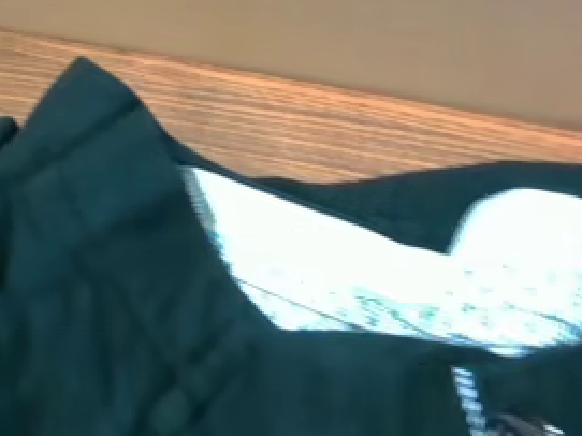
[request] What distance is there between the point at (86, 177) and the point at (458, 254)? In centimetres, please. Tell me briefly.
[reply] It's about 12.0 centimetres.
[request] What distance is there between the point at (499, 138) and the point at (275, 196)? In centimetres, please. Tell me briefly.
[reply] It's about 11.3 centimetres.
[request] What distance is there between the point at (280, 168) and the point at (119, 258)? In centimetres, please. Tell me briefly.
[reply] It's about 10.0 centimetres.
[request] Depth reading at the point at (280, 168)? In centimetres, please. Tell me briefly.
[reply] The depth is 30.3 centimetres.
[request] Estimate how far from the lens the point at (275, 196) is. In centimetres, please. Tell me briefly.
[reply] Its depth is about 24.3 centimetres.
